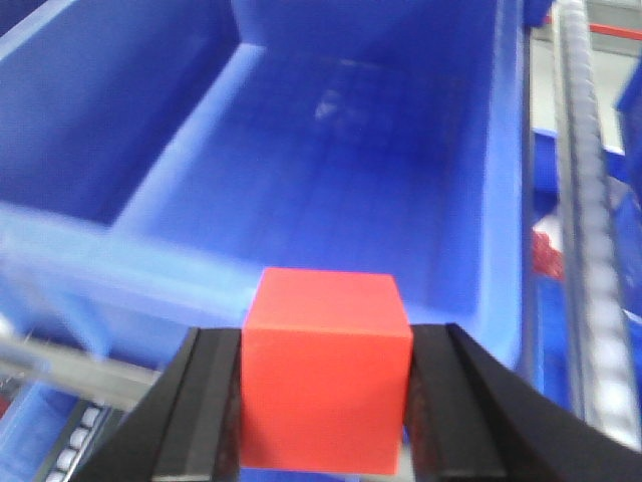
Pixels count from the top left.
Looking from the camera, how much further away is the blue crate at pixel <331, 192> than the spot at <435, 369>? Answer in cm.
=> 40.1 cm.
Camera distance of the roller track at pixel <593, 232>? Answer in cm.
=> 48.5 cm.
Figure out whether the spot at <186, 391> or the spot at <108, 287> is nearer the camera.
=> The spot at <186, 391>.
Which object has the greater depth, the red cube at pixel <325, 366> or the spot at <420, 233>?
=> The spot at <420, 233>.
